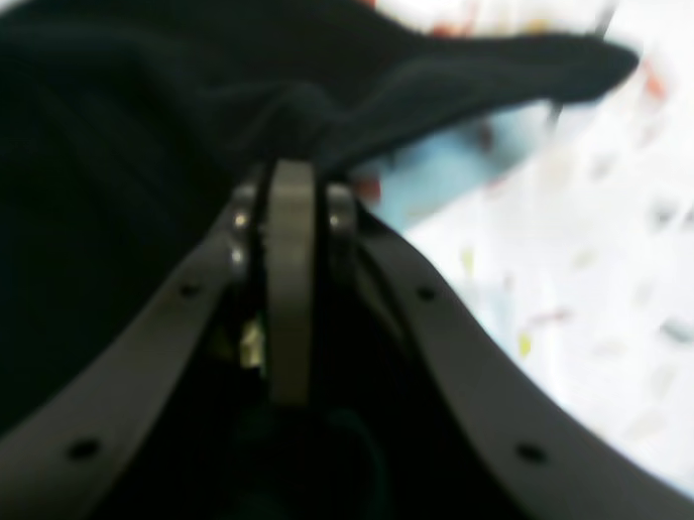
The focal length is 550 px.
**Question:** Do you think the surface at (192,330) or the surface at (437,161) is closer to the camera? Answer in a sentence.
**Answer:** Between the surface at (437,161) and the surface at (192,330), the nearer to the camera turns out to be the surface at (192,330).

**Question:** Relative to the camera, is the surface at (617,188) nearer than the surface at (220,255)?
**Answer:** No.

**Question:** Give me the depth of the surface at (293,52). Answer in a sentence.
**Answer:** By my estimate, the surface at (293,52) is 16.0 centimetres from the camera.

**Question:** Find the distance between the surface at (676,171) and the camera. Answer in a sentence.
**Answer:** The surface at (676,171) appears at a camera distance of 17.0 centimetres.

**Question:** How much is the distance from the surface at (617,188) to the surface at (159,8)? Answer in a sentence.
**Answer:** From the surface at (617,188) to the surface at (159,8) it is 14.7 centimetres.

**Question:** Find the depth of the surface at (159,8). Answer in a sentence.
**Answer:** The range from the camera to the surface at (159,8) is 16.1 centimetres.

